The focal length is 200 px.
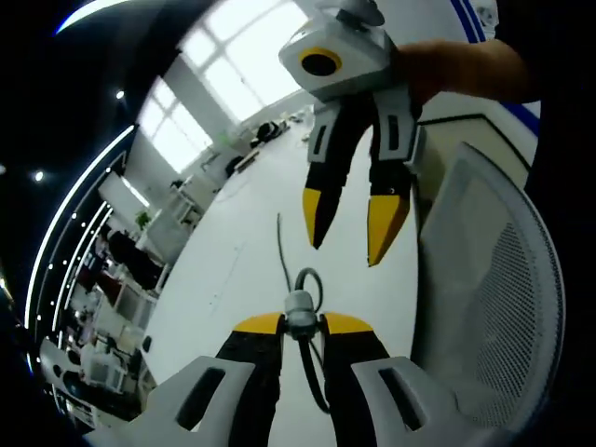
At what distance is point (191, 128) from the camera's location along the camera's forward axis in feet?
8.49

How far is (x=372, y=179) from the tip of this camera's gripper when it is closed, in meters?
0.10

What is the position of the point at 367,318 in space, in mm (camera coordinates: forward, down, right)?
(324, 174, 123)

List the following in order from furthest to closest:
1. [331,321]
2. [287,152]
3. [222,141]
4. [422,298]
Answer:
[222,141], [287,152], [422,298], [331,321]

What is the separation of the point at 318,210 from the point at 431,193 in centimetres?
148.1

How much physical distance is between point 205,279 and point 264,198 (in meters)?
0.42

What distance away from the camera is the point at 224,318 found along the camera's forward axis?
1.662 ft

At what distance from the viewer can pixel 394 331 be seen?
0.28 m

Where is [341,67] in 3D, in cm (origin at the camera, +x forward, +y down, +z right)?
(9.2, -9.8, 2.5)

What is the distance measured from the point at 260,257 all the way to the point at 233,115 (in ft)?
8.10

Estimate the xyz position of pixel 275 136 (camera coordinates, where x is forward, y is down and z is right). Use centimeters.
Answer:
(144.1, -69.8, -20.7)

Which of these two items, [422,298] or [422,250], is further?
[422,250]

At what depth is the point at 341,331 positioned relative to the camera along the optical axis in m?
0.08

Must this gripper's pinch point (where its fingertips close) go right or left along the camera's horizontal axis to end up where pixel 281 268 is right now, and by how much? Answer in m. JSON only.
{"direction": "left", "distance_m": 0.057}

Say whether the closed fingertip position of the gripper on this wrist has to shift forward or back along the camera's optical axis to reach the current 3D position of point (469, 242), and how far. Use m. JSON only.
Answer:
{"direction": "forward", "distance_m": 0.073}

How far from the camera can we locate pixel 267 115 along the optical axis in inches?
87.18

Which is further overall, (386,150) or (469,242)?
(469,242)

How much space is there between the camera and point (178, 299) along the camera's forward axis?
0.71m

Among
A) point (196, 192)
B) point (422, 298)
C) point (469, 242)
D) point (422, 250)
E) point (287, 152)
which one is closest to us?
point (469, 242)

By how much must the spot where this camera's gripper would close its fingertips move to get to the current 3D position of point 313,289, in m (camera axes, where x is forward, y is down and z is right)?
(0.315, 0.088, 0.024)

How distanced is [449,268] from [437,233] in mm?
68

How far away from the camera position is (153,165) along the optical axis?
11.006 ft

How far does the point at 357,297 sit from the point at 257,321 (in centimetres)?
31.6

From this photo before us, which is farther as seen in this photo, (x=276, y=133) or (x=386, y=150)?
(x=276, y=133)

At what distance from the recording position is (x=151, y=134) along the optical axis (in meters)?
2.72

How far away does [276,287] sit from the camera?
1.610 ft

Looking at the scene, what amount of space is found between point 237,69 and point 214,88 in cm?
45.0
